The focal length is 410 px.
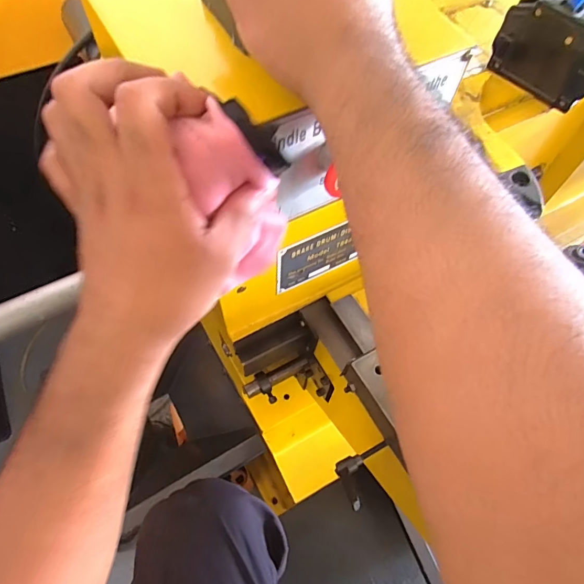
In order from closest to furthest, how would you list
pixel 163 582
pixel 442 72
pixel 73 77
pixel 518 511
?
pixel 518 511 → pixel 73 77 → pixel 442 72 → pixel 163 582

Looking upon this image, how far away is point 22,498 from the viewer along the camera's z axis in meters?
0.217

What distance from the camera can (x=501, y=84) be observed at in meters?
0.400

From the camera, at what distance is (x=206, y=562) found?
43.0 centimetres

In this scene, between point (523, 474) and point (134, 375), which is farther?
point (134, 375)

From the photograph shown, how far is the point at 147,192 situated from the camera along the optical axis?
0.203 m

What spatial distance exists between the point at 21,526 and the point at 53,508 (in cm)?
2.2

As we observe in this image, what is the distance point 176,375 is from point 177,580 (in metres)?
0.355

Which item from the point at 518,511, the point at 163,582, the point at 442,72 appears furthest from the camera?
the point at 163,582

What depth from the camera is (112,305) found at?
0.216m

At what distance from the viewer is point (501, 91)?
0.399 metres

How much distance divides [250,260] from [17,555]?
22.2 centimetres

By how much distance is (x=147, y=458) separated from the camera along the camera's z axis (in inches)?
25.92

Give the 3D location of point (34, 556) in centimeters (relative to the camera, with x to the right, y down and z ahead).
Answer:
(-14.4, 14.8, 21.3)

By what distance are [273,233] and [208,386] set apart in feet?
1.620

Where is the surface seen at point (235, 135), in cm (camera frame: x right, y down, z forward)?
(-2.9, -7.7, 21.6)

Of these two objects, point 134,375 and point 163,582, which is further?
point 163,582

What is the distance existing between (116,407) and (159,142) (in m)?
0.139

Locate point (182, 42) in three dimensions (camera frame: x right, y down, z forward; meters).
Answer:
(-0.094, -0.210, 0.376)

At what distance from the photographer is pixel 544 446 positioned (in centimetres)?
10.2

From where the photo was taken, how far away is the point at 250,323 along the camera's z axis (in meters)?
0.417

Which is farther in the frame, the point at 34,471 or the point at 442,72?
the point at 442,72

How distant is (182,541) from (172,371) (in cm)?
32.5
